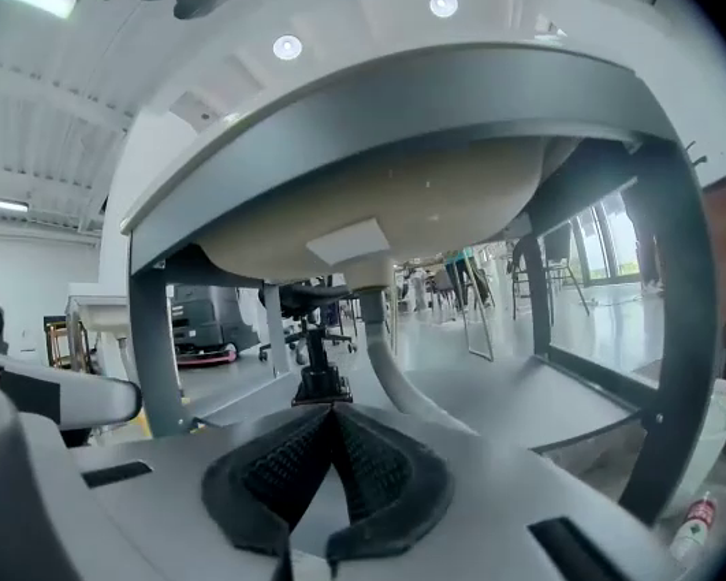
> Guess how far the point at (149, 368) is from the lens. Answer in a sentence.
I'd say 19.6cm.
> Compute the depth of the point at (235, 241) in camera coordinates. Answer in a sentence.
Its depth is about 21.2cm.
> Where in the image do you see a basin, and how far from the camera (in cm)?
(420, 203), 18.4cm
